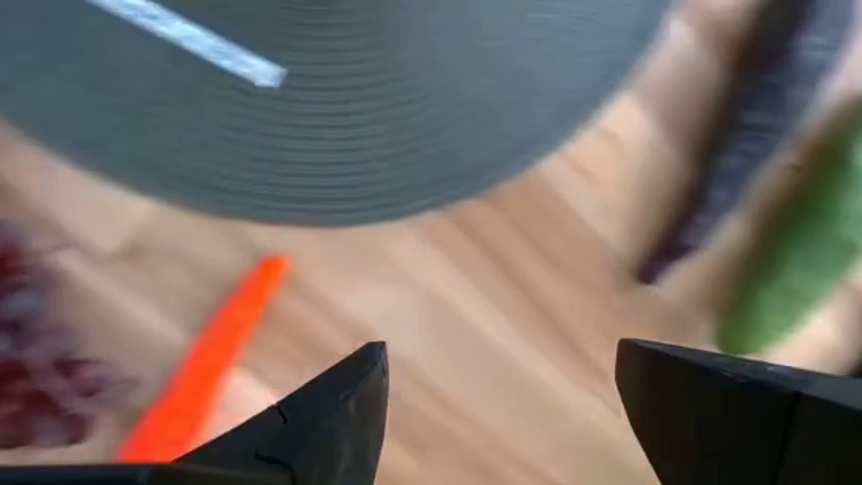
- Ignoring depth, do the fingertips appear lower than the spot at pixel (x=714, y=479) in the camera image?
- no
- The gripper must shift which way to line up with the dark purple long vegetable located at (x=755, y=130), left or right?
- right
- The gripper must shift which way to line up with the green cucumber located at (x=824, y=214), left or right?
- right
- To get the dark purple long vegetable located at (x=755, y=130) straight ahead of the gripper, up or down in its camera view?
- up
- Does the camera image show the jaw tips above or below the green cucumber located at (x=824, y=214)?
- below
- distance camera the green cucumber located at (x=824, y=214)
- approximately 23.9 cm
